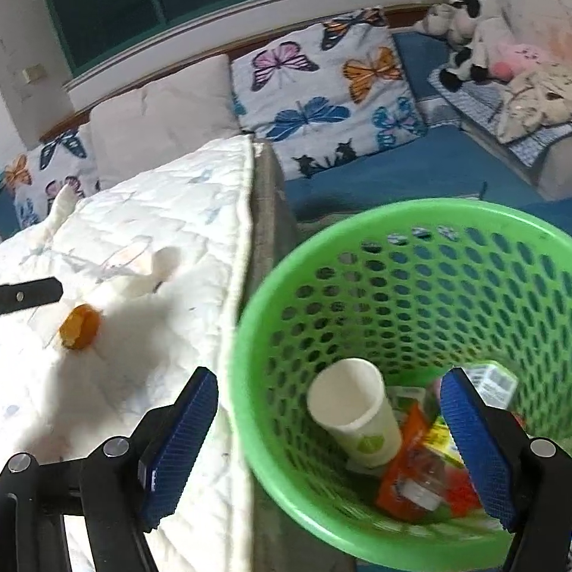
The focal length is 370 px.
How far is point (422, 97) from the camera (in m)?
1.16
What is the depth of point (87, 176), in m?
1.13
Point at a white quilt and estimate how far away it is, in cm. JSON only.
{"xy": [172, 329], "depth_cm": 26.7}
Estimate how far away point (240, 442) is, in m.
0.19
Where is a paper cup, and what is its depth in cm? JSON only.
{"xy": [347, 399], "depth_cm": 29.2}
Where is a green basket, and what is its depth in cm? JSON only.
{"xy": [426, 286], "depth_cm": 34.7}
